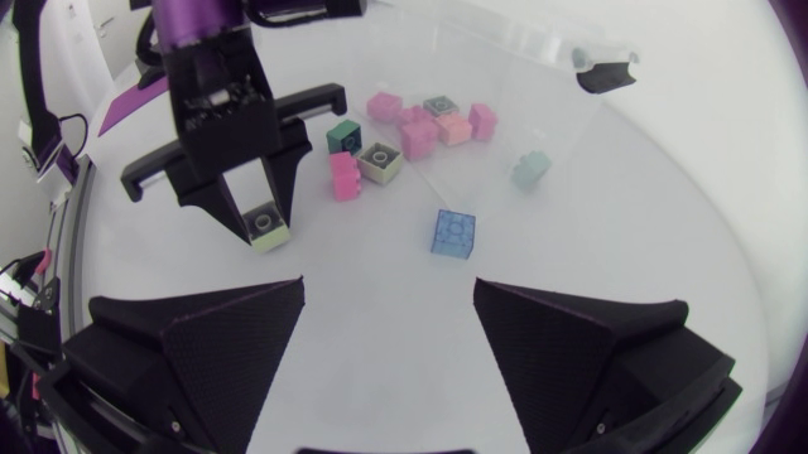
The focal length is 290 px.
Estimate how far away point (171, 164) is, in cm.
13.2
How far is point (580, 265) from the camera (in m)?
0.223
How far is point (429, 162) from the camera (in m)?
0.252
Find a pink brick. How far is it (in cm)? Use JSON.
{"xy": [456, 128], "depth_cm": 19.1}
